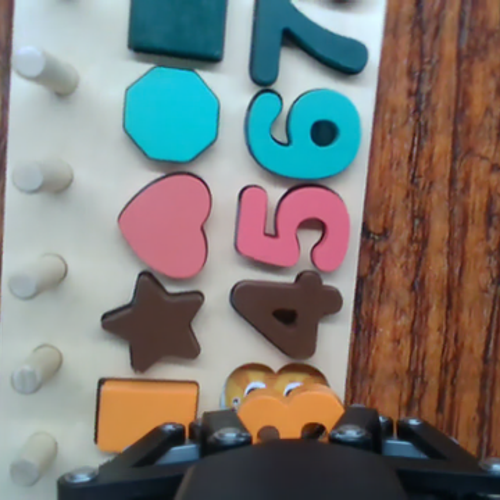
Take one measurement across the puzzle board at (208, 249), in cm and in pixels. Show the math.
True size ≈ 14.2 cm
Opposite edges: (5, 240), (357, 256)
Size in the image = √((357 − 5)² + (256 − 240)²) = 352 px
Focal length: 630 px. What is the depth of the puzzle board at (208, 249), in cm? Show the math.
Distance = focal length × true size ÷ size in the image = 630 × 14.2 ÷ 352 = 25.4 cm
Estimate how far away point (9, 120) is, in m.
0.243
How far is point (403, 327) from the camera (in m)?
0.286
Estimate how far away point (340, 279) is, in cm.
26.8
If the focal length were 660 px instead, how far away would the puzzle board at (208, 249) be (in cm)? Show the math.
Distance = focal length × true size ÷ size in the image = 660 × 14.2 ÷ 352 = 26.6 cm
